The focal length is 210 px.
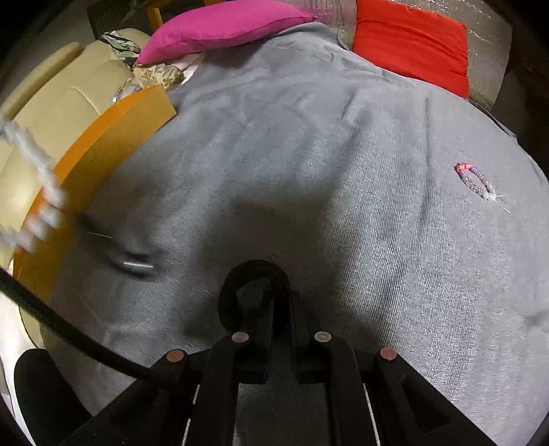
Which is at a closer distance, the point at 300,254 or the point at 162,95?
the point at 300,254

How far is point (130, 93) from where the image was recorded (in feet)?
1.19

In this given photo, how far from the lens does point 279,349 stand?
0.348ft

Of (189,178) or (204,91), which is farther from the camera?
(204,91)

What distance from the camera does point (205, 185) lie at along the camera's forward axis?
17.6 centimetres

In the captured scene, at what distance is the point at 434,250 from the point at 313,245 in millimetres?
88

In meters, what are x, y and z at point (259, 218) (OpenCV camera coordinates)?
(-0.013, -0.017, 0.150)

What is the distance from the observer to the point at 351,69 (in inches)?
11.66

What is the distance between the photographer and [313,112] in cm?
21.1

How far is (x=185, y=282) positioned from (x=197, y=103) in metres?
0.28

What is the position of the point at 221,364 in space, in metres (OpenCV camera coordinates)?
(-0.019, 0.041, 0.061)

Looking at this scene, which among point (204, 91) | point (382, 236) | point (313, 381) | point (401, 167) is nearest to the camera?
point (313, 381)

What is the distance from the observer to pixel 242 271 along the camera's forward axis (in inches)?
4.82

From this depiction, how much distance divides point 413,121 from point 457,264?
19.5 cm

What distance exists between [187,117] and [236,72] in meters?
0.21

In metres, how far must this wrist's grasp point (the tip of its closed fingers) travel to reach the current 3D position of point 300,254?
0.03

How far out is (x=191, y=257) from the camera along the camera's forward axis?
0.468 feet

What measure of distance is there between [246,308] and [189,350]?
47 millimetres

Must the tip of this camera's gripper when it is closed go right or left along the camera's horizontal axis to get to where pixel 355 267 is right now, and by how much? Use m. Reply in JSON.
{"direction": "right", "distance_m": 0.046}

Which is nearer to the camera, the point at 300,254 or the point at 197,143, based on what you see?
the point at 300,254

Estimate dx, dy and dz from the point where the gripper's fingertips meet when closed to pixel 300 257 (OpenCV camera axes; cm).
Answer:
(1.3, -2.7, 0.1)

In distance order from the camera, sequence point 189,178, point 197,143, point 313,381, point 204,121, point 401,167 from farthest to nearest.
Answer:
1. point 204,121
2. point 197,143
3. point 189,178
4. point 401,167
5. point 313,381

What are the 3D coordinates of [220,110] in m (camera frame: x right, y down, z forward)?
(-0.078, -0.179, 0.239)

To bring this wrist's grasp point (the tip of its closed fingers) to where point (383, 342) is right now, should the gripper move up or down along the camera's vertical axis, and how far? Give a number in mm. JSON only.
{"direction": "down", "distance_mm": 20}

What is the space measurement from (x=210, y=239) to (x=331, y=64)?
1.379ft

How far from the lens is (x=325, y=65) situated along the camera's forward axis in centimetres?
30.3

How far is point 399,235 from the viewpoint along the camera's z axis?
0.13 m
